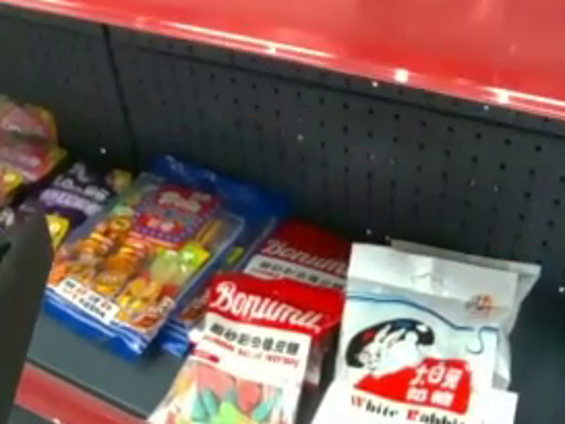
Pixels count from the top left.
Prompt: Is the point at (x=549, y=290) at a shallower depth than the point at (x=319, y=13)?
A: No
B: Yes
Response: A

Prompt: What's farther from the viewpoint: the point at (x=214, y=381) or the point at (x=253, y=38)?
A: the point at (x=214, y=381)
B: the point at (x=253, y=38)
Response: A

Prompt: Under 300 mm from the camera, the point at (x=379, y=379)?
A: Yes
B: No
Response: B

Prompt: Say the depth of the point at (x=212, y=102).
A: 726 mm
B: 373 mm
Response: A

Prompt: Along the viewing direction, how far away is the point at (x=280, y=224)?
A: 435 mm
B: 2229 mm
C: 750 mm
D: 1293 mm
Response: C

